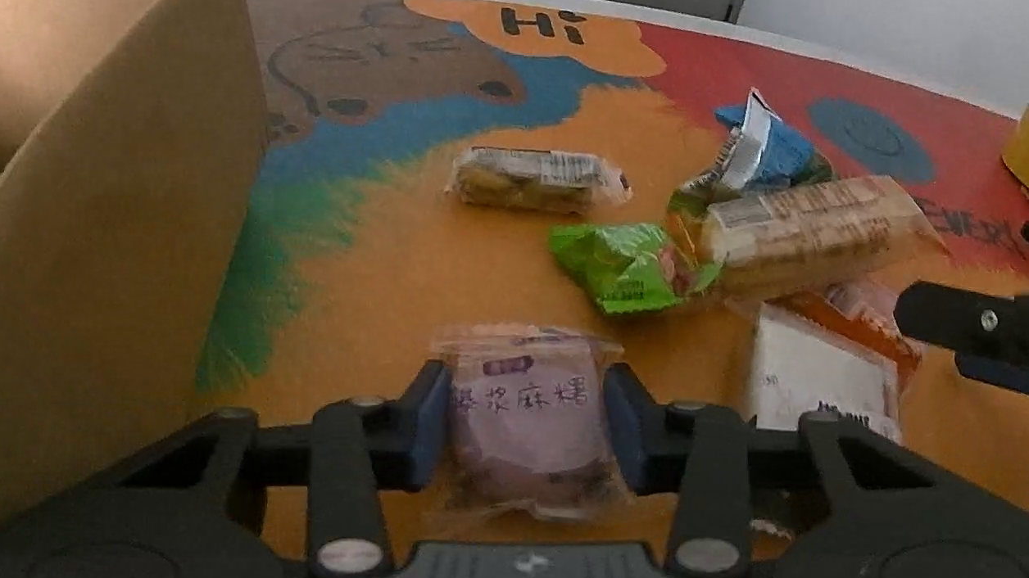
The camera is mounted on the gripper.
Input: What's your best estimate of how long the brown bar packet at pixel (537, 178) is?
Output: 2.6 inches
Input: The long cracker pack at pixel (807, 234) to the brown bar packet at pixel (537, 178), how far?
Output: 3.9 inches
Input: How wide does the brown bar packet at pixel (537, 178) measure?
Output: 0.9 inches
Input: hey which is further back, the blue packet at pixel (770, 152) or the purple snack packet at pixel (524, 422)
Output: The blue packet
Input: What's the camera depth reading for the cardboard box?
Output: 3.2 inches
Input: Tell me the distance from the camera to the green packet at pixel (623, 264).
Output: 7.2 inches
